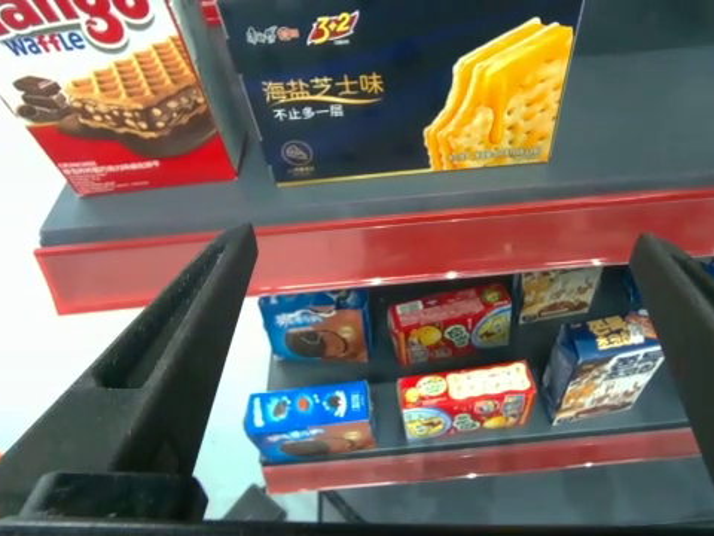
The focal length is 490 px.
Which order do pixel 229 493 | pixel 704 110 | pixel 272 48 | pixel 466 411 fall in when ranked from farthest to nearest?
pixel 229 493
pixel 466 411
pixel 704 110
pixel 272 48

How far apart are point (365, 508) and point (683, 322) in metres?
0.84

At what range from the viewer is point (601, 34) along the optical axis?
34.3 cm

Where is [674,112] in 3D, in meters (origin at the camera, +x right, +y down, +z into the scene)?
(0.194, -0.095, 0.281)

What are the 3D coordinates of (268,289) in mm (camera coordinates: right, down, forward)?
(-46, 11, 272)

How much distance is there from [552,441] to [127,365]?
54.9 centimetres

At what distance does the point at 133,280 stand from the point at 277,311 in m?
0.29

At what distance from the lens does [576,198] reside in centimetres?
24.6

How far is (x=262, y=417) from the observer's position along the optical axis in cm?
51.3

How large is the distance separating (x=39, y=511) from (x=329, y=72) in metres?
0.20

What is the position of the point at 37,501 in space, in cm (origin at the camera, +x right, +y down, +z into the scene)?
(-4.0, 3.0, 6.6)

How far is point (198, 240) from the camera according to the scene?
10.41 inches

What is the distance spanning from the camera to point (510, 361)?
572 mm

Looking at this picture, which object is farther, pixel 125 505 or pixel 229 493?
pixel 229 493

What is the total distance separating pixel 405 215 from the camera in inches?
9.87

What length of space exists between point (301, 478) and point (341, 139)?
0.45 metres

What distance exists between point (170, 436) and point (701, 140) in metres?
0.31

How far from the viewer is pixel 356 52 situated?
0.21 metres

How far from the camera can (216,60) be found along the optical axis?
0.25 m

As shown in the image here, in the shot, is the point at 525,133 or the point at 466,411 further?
the point at 466,411

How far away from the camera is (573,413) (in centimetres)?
52.7

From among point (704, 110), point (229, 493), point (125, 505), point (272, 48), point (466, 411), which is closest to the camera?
point (125, 505)

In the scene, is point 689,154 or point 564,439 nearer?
point 689,154
